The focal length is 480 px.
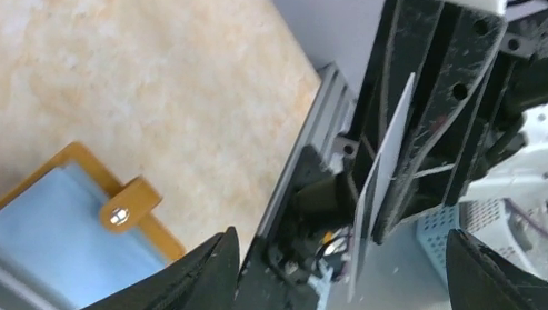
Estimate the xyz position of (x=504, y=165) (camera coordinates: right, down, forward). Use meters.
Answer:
(0.213, 0.009, 0.419)

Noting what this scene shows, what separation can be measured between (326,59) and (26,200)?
0.582 metres

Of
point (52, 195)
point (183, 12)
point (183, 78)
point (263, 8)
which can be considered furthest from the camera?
point (263, 8)

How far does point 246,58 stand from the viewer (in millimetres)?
588

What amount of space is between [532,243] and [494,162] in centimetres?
61.2

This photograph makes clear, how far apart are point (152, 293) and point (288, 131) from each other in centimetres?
52.6

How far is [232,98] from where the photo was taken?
0.543 m

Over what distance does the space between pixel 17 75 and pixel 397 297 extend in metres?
0.579

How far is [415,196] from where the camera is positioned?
241 mm

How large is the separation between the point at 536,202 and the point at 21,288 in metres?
0.486

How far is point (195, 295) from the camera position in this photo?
0.105 meters

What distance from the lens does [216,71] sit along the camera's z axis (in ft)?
1.750

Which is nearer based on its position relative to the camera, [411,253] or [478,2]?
[478,2]

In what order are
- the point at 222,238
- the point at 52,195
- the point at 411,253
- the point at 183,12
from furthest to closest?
the point at 411,253, the point at 183,12, the point at 52,195, the point at 222,238

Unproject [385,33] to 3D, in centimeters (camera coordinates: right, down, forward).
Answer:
(5.7, -6.1, 24.1)

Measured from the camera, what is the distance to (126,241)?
318 millimetres

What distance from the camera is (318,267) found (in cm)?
55.1

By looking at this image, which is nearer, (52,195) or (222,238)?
(222,238)

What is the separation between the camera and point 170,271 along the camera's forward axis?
0.360 feet

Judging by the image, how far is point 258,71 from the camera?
0.602 metres

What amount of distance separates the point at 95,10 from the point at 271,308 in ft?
1.016

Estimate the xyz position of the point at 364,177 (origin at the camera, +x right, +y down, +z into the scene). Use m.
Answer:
(0.048, 0.012, 0.251)

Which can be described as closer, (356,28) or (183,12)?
(183,12)
